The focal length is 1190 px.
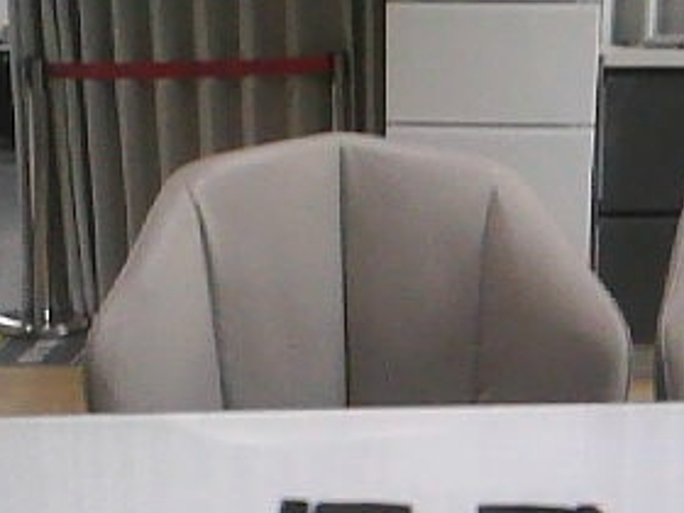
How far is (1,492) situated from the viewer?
0.736 metres

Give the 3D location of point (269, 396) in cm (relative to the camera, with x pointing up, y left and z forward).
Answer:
(-13.2, 6.7, 112.6)

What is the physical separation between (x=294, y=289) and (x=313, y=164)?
12.5 centimetres

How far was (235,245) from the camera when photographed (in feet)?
3.692

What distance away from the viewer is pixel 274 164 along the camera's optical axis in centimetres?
116.5

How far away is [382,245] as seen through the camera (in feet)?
3.800

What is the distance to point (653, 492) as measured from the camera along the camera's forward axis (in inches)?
28.20

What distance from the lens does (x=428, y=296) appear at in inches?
44.91

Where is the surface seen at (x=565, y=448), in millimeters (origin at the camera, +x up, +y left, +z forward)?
(-129, -150, 790)

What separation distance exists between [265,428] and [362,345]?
32.5 cm

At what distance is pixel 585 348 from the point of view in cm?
106.7

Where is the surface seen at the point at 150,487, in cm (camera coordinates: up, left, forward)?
(-14.2, 11.7, 74.2)

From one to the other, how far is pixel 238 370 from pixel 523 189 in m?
0.326

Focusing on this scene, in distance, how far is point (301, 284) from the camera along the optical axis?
114.8 centimetres

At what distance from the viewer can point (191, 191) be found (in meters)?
1.137
